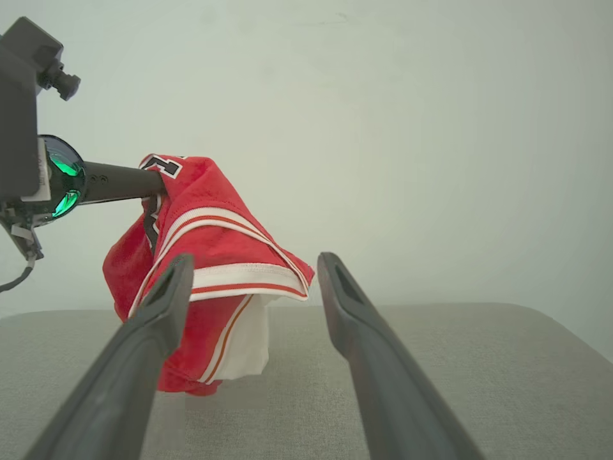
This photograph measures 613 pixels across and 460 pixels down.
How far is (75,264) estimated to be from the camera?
706 millimetres

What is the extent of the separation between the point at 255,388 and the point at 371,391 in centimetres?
34.2

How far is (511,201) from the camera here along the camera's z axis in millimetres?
666

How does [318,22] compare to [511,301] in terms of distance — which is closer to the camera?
[318,22]

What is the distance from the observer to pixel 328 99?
60.9cm

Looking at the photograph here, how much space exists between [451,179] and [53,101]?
84.0 cm

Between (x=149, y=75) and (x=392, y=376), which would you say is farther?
(x=149, y=75)

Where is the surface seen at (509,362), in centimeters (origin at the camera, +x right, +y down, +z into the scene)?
(25.5, 16.7, 42.3)

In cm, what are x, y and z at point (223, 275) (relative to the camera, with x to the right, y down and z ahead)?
(-5.3, 2.9, 19.5)

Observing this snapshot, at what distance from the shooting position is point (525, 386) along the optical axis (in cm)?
38.3

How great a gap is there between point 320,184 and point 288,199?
0.074 metres

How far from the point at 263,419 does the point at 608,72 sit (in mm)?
809

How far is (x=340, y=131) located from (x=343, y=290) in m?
0.574

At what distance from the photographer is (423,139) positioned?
0.632 m

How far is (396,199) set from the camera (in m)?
0.665

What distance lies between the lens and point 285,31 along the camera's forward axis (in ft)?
1.879

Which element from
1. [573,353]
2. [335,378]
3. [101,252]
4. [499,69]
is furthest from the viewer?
[101,252]

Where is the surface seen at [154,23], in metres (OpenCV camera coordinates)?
(-0.290, -0.398, 0.558)

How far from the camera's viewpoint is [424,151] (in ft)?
2.096

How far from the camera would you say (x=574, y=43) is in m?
0.584

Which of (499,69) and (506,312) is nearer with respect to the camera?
(506,312)

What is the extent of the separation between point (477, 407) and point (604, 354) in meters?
0.668

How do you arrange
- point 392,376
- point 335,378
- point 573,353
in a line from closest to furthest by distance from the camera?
point 392,376
point 335,378
point 573,353
